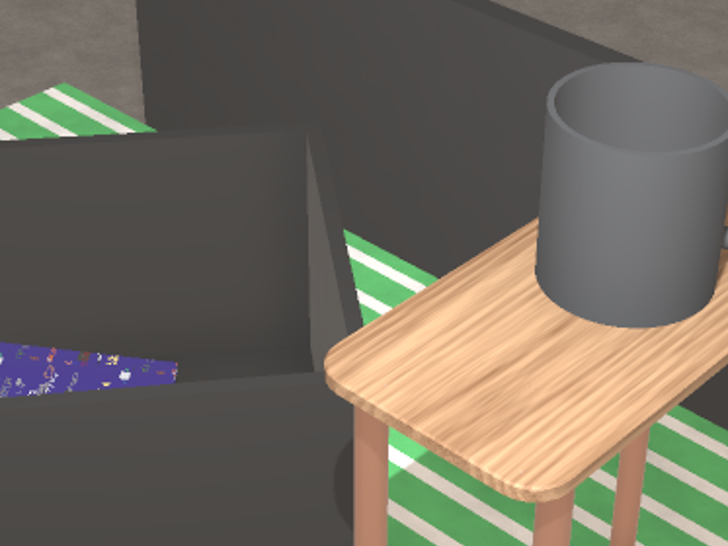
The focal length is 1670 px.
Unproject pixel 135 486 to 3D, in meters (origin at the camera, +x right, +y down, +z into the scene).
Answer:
(-0.115, 0.108, 0.851)

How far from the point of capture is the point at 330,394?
2.735 ft

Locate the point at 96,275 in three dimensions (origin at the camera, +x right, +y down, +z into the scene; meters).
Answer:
(-0.171, 0.002, 1.076)

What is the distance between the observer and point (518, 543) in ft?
3.21

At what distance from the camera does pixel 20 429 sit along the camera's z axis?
2.693 feet

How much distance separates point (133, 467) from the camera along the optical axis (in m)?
0.84

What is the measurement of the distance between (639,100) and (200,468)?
29.9 cm

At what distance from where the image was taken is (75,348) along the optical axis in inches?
43.55

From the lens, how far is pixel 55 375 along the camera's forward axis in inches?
39.66

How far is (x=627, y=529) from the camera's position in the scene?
93.7 centimetres

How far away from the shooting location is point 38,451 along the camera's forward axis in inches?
32.67

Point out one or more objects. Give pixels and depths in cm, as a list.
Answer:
- mug (648, 207): 65.5 cm
